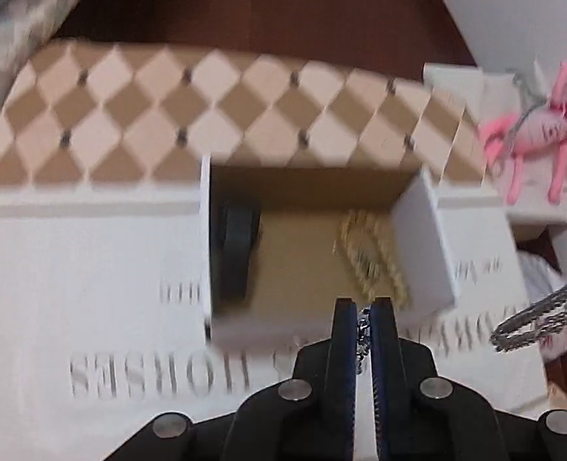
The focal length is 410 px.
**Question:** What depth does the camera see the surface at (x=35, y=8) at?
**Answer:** 0.428 m.

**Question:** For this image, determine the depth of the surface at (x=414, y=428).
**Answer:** 0.076 m.

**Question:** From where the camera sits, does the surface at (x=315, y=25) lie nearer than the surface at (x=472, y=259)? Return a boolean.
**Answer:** False

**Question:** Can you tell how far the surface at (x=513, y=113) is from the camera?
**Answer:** 0.859 m.

